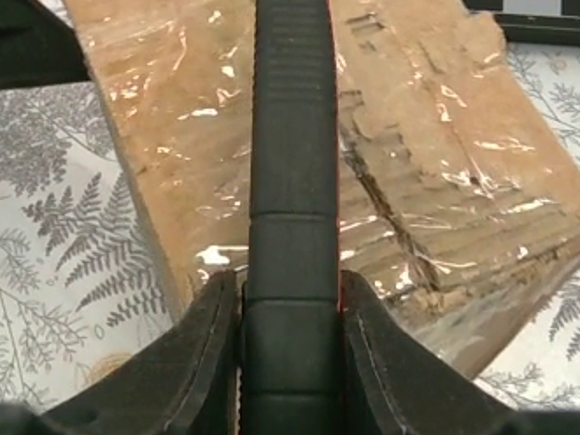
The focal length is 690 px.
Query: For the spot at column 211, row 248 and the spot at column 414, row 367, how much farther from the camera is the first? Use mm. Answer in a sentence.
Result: Along the optical axis, the spot at column 211, row 248 is offset behind the spot at column 414, row 367 by 74 mm.
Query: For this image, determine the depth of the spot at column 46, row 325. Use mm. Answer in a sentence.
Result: From where the picture was taken, the spot at column 46, row 325 is about 403 mm away.
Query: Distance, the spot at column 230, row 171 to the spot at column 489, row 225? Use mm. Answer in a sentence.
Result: Going straight from the spot at column 230, row 171 to the spot at column 489, row 225 covers 66 mm.
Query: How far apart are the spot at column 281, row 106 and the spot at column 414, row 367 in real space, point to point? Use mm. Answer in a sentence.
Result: The Euclidean distance from the spot at column 281, row 106 to the spot at column 414, row 367 measures 57 mm.
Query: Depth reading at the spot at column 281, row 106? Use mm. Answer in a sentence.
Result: The camera is separated from the spot at column 281, row 106 by 129 mm.
